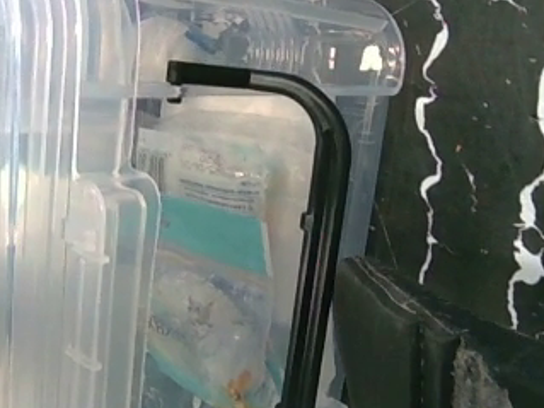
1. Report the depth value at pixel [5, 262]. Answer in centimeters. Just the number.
12.6
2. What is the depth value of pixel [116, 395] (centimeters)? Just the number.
13.9
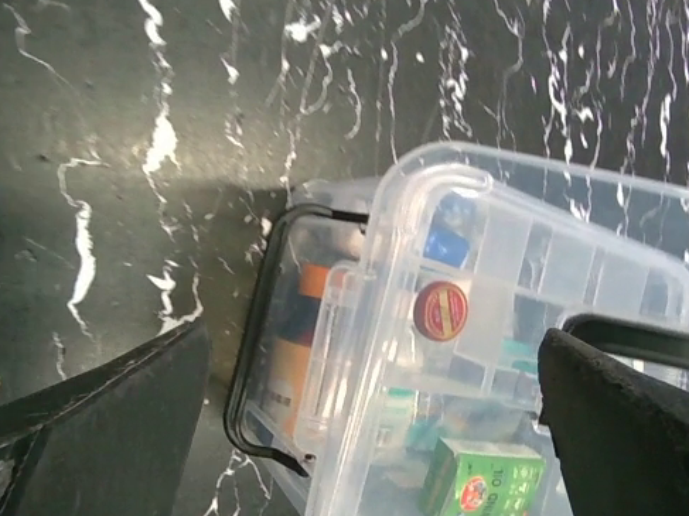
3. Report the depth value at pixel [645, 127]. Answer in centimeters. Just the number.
46.5
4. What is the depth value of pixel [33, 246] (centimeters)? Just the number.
26.0
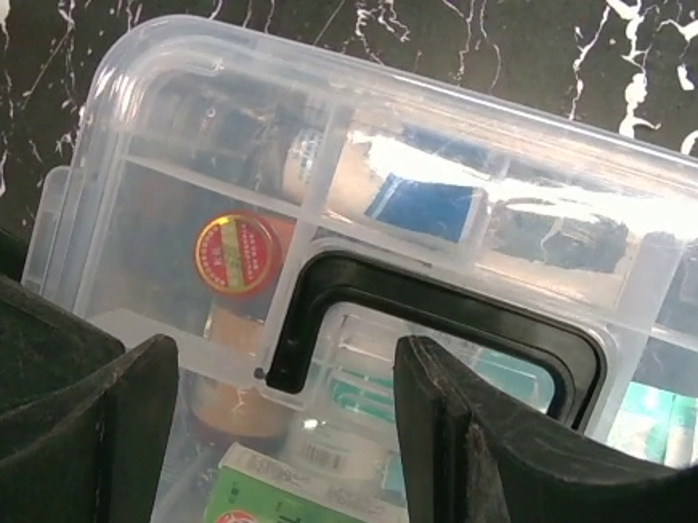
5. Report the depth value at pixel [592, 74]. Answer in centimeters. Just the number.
27.4
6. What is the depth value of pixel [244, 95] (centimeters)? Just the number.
15.9
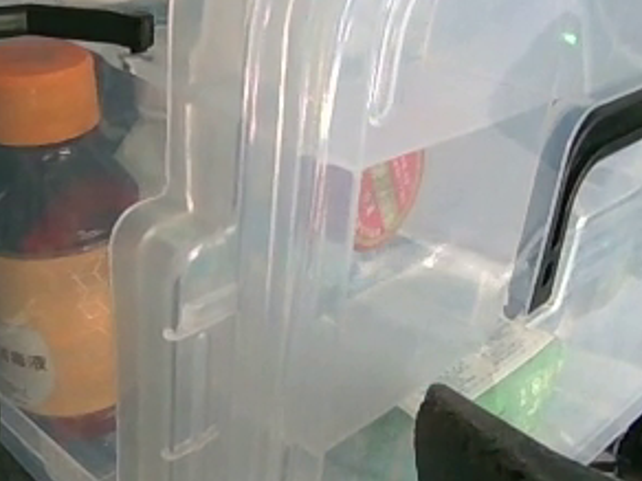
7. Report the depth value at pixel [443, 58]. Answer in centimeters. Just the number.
11.6
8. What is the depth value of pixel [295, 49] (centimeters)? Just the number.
9.8
